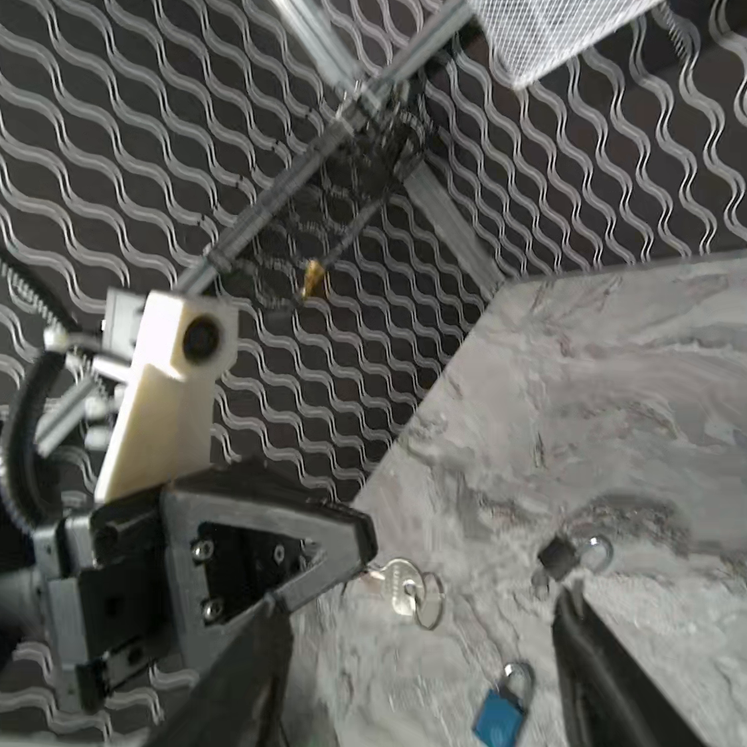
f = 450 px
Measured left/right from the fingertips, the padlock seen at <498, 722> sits seven centimetres right.
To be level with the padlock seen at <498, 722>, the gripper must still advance fourteen centimetres.
